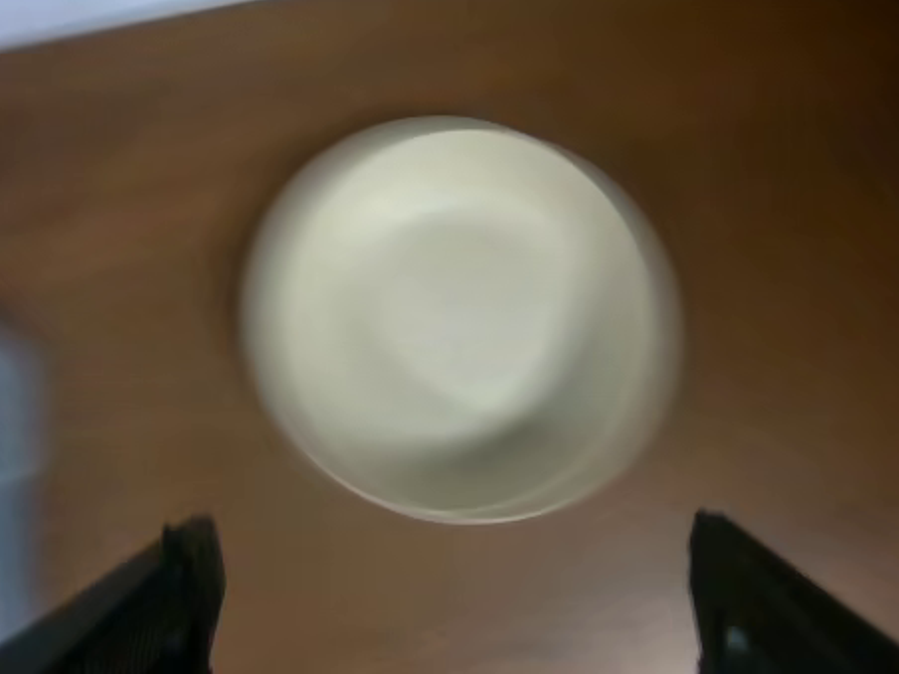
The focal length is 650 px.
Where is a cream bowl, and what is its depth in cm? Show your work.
Position in the image: (464, 317)
Opposite edges: (254, 240), (671, 407)
Span in pixels = √((671 − 254)² + (407 − 240)²) = 449 px
Physical span ≈ 26.3 cm
Depth = focal length × physical span ÷ span in pixels = 650 × 26.3 ÷ 449 = 38.1 cm
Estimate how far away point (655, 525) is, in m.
0.363
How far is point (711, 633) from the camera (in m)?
0.080
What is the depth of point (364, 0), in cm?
41.4
